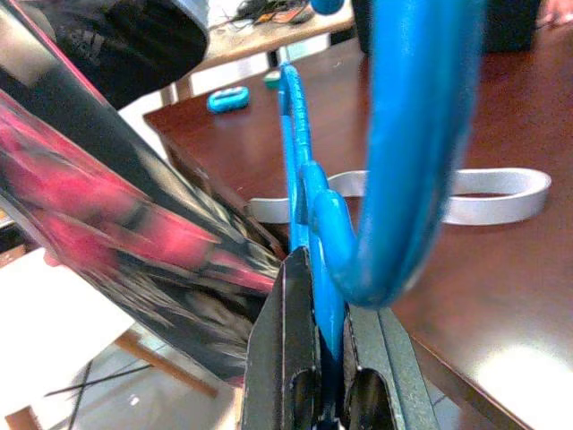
> Depth of the spot at pixel [517, 284] from the viewer?
A: 0.22 meters B: 0.09 meters C: 0.14 meters D: 0.36 meters
A
> Is the spot at pixel [486, 357] farther from the camera than the spot at pixel [525, 256], or is it the other way around?
A: the spot at pixel [486, 357] B: the spot at pixel [525, 256]
B
> Need to know if the spot at pixel [470, 246] is further from the camera than the spot at pixel [81, 47].
A: Yes B: No
B
> How much distance separates the camera from the spot at pixel [335, 416]?
A: 0.03 meters B: 0.07 meters
B
